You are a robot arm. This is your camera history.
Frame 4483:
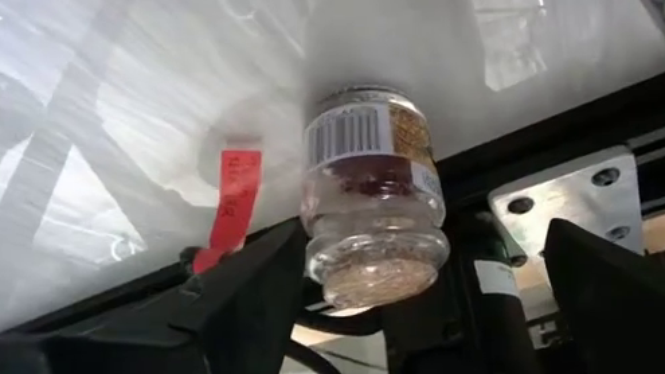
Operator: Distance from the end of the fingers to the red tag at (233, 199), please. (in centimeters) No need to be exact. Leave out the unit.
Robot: 9
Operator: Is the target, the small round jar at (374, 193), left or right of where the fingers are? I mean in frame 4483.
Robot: left
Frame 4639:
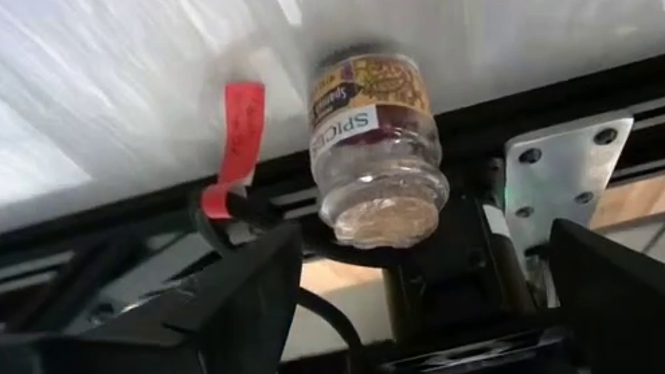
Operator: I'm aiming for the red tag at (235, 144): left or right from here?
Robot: left
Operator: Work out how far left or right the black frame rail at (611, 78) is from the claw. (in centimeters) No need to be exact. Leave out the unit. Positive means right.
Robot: 8
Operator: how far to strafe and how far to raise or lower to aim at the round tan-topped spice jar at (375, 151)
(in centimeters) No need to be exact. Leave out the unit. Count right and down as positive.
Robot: (-2, -2)
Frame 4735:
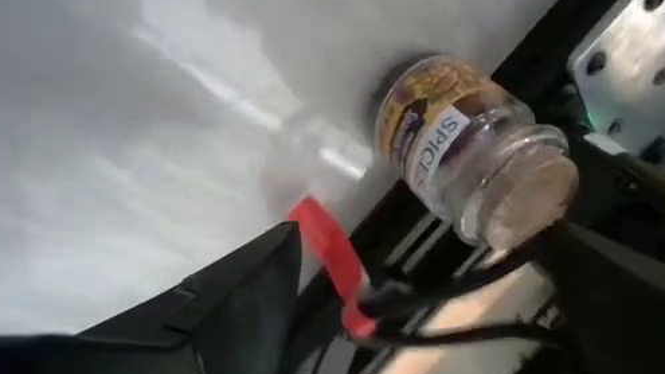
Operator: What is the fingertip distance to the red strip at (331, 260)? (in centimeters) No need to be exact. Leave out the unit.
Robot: 4
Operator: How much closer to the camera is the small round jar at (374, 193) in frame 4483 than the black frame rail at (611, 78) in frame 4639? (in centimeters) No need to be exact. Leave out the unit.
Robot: 6
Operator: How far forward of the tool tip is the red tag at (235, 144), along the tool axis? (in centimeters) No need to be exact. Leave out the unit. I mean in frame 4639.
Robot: 5
